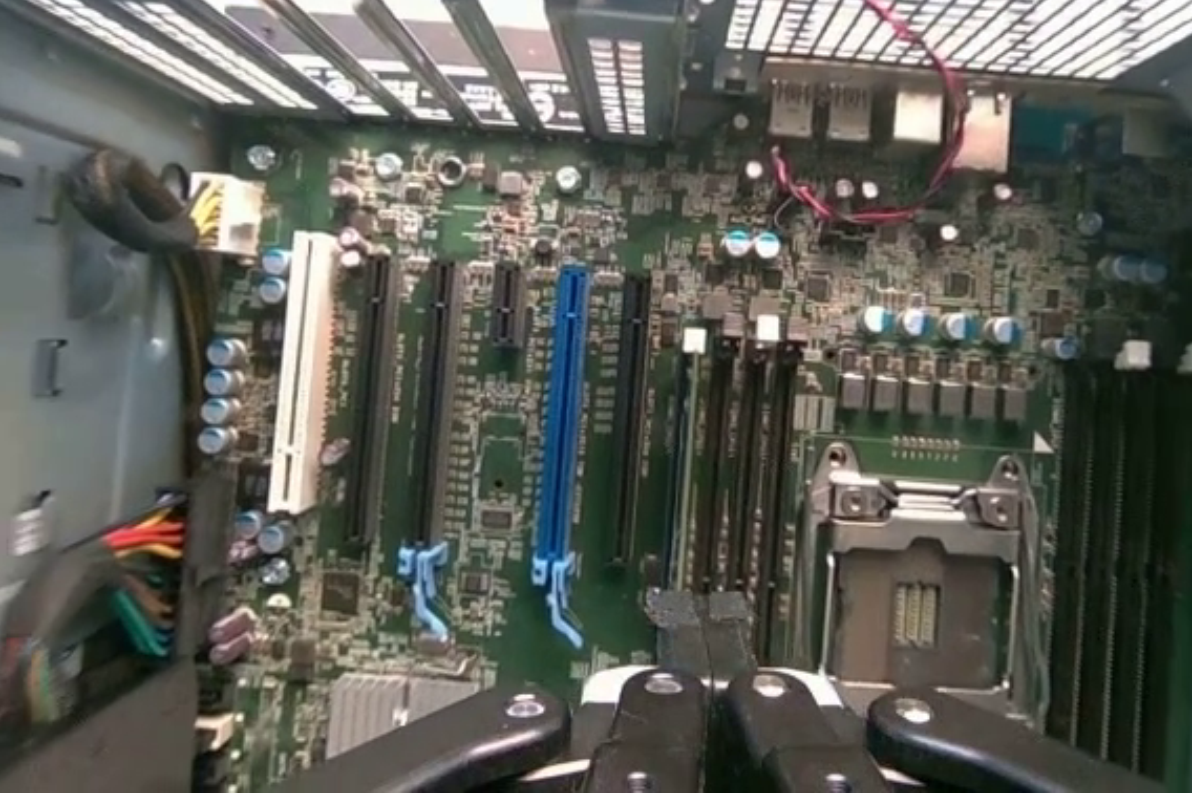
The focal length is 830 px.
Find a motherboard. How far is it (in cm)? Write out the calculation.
Location: (538, 384)
Edges: (227, 457), (1064, 436)
Span in the image = √((1064 − 227)² + (457 − 436)²) = 837 px
Real span ≈ 27.0 cm
Distance from the camera = focal length × real span ÷ span in the image = 830 × 27.0 ÷ 837 = 26.8 cm
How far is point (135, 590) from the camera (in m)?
0.22
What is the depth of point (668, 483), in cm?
26.4
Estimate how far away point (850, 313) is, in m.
0.27
